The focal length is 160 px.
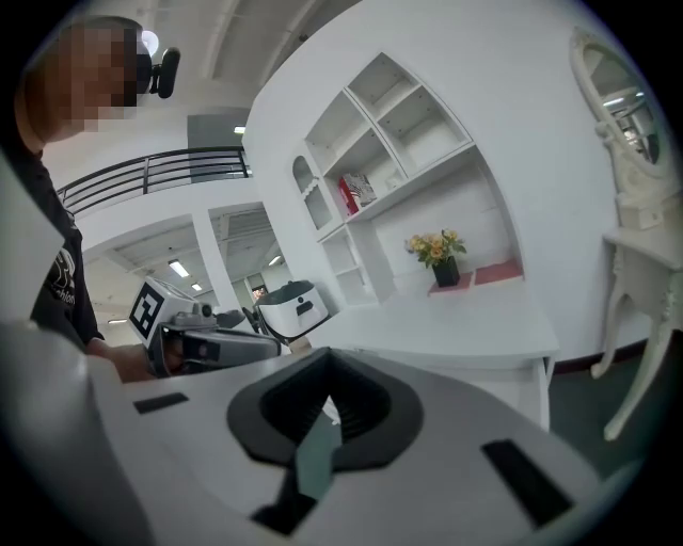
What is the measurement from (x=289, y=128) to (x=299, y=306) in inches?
65.88

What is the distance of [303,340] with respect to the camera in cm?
104.0

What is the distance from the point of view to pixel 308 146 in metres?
0.876

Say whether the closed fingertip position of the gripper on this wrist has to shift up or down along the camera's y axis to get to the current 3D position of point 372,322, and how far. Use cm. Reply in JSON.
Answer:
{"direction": "down", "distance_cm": 18.0}

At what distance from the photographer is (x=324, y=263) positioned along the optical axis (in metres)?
1.523

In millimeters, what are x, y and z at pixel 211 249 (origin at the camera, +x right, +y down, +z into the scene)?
(-1428, -272, 1602)

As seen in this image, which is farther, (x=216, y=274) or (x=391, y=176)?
(x=216, y=274)

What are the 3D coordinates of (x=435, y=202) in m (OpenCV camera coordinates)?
(0.528, -0.366, 0.716)

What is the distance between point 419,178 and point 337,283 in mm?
789

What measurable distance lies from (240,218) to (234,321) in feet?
6.556

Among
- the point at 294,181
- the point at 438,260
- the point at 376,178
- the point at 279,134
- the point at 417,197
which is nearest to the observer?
the point at 438,260

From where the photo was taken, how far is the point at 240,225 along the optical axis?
259.1 cm

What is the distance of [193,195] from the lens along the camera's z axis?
1529 mm

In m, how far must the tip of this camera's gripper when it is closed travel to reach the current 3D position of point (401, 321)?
0.584

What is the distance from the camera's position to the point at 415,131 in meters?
0.630

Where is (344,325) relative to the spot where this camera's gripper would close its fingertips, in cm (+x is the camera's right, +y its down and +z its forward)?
(5.8, 23.1, 71.9)

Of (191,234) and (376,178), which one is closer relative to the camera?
(376,178)

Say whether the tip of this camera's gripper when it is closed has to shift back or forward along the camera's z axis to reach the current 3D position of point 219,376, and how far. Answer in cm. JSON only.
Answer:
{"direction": "back", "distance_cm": 4.5}

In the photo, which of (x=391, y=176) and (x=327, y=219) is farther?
(x=327, y=219)

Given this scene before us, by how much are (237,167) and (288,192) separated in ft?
5.123

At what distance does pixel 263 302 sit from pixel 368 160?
134.5cm

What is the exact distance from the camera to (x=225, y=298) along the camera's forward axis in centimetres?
159.0

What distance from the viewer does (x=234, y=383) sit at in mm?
60

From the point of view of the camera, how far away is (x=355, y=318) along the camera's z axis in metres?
0.855

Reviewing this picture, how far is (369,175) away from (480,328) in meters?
0.983

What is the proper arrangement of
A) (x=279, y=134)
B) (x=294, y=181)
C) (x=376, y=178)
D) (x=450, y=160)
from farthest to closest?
(x=279, y=134) > (x=294, y=181) > (x=376, y=178) > (x=450, y=160)

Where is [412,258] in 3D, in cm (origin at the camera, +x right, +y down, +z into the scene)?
(47.3, -8.3, 91.6)
